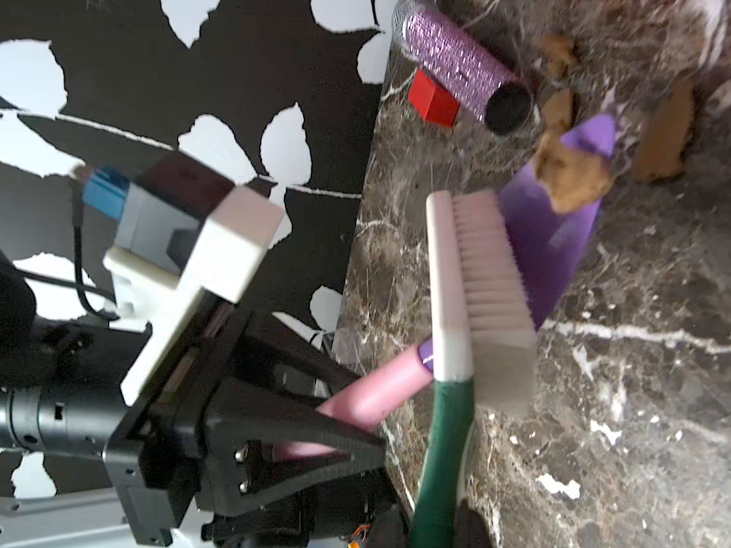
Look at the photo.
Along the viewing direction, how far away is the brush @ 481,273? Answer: Depth: 12.9 centimeters.
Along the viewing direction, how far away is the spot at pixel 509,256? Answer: Depth: 13.4 centimeters.
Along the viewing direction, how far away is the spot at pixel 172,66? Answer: Depth: 60.4 centimeters.
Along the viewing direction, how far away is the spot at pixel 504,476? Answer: Depth: 27.5 centimeters.
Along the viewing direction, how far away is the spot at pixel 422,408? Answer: Depth: 39.4 centimeters.
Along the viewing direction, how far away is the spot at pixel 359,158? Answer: Depth: 68.5 centimeters.
